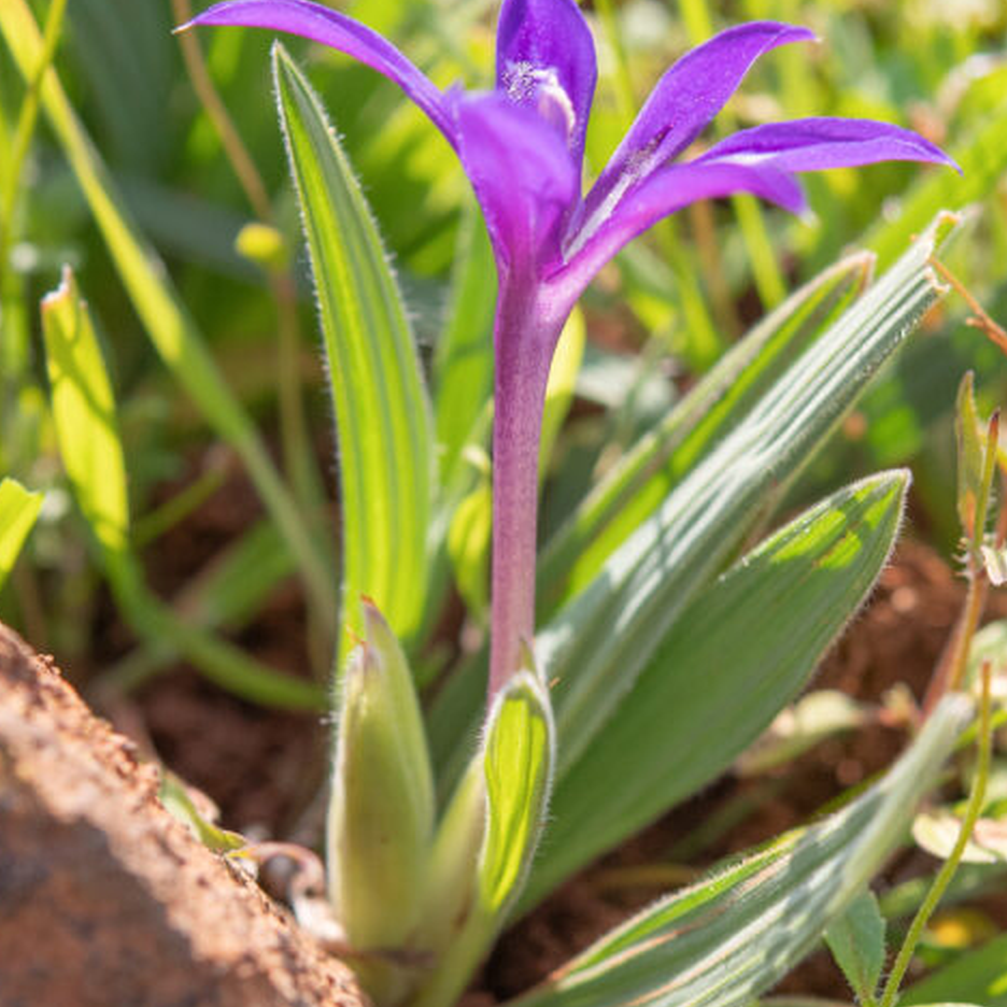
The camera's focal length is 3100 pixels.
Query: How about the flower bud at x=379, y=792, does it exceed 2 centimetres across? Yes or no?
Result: no
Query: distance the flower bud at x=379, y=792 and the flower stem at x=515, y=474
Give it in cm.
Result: Approximately 3.2 centimetres.
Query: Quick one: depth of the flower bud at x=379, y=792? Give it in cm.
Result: 28.2 centimetres or so.
